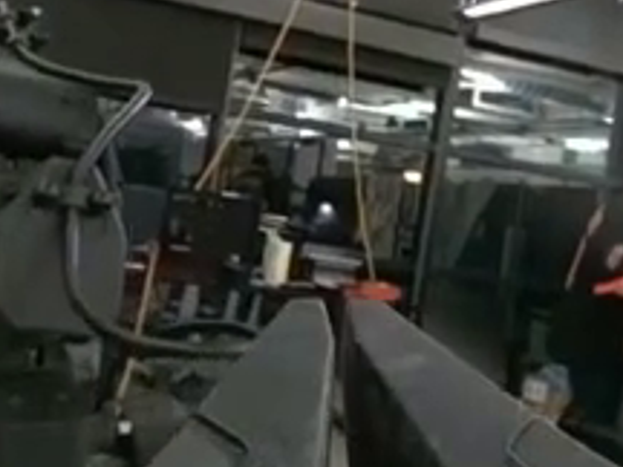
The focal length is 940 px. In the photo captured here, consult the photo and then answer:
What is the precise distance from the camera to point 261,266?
2.21m

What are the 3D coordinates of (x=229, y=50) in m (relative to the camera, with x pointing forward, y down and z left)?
(3.190, -0.628, 0.285)

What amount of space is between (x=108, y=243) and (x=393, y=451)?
14.28 inches

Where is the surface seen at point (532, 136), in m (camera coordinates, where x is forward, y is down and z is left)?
(3.385, -0.348, -0.783)

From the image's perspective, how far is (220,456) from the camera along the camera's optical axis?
69 millimetres

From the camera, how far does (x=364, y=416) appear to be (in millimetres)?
90

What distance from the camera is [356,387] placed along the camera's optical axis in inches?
3.63

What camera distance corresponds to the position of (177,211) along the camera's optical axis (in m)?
2.18

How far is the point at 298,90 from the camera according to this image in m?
3.14

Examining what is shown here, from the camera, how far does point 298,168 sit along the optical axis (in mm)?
3085

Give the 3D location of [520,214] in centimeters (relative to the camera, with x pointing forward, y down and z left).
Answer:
(293.9, -6.1, -64.2)

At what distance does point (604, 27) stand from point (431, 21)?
0.70 m

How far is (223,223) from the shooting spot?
2.19 metres

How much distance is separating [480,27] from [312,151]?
842mm

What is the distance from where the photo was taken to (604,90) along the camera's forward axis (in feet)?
11.32
